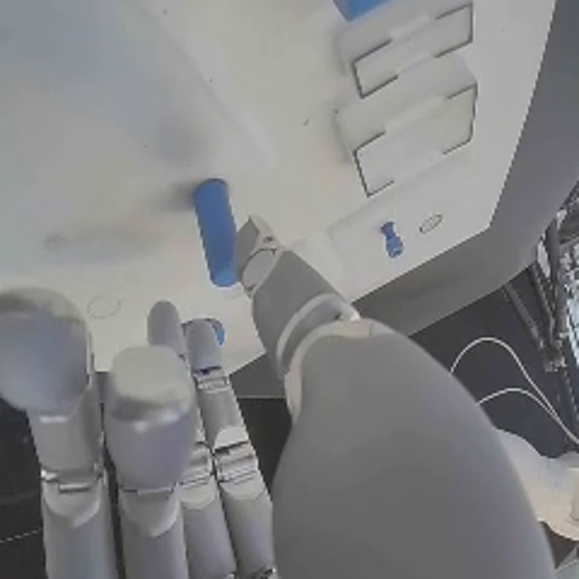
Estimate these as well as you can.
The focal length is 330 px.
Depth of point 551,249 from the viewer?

59.8 cm.

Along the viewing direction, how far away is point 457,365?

71.1 cm.

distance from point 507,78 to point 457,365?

66.3 cm.

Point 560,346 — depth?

63.5 cm.

